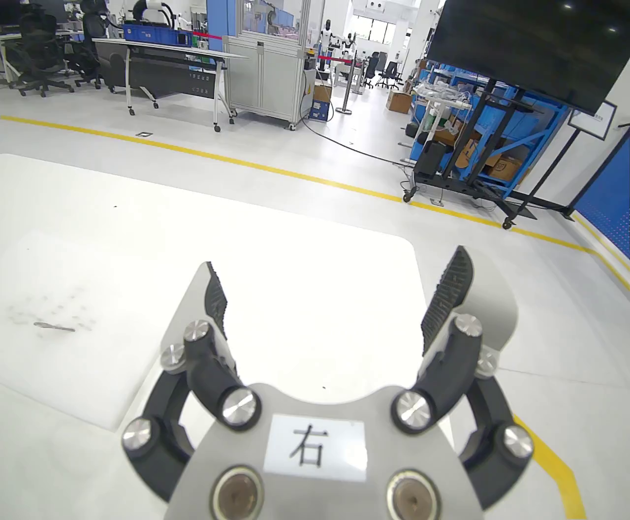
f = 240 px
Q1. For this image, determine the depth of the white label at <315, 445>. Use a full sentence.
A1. Looking through the camera, the white label at <315, 445> is about 0.05 m away.

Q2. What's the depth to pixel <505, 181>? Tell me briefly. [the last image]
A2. Pixel <505, 181> sits 2.61 m from the camera.

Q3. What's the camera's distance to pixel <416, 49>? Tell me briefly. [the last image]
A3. The range from the camera to pixel <416, 49> is 5.15 m.

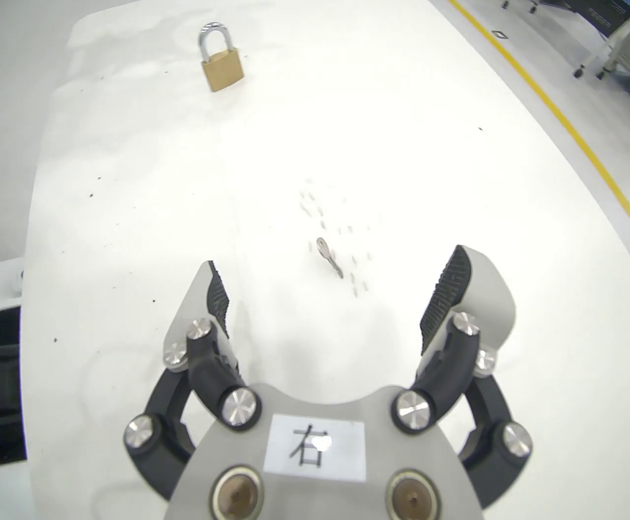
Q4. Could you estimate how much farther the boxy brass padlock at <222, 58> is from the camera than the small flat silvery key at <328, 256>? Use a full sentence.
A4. Along the optical axis, the boxy brass padlock at <222, 58> is offset behind the small flat silvery key at <328, 256> by 0.05 m.

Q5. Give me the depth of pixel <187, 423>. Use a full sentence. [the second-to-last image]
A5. Relative to the camera, pixel <187, 423> sits at a depth of 0.24 m.

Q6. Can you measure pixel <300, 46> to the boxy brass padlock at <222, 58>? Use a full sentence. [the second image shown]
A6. The estimated distance from the boxy brass padlock at <222, 58> to pixel <300, 46> is 0.12 m.

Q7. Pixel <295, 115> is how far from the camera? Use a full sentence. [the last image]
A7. From the look of it, pixel <295, 115> is 0.26 m from the camera.

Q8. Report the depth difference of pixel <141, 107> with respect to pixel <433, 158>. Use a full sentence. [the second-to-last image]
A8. From the viewpoint, pixel <141, 107> is farther than pixel <433, 158> by approximately 1.05 m.

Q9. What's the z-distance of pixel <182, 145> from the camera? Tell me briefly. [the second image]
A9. Pixel <182, 145> sits 0.24 m from the camera.

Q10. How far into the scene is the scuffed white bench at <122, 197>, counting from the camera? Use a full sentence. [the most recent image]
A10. The scene depth at the scuffed white bench at <122, 197> is 0.22 m.

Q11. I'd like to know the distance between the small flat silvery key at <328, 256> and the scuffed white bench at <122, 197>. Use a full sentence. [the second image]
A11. The estimated distance from the scuffed white bench at <122, 197> to the small flat silvery key at <328, 256> is 0.21 m.

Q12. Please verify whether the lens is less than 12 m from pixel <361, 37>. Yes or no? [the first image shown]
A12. yes

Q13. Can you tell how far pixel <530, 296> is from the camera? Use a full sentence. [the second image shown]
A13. The estimated depth of pixel <530, 296> from the camera is 0.20 m.

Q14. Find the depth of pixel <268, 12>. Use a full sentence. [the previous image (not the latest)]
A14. The distance between the camera and pixel <268, 12> comes out to 3.21 m.

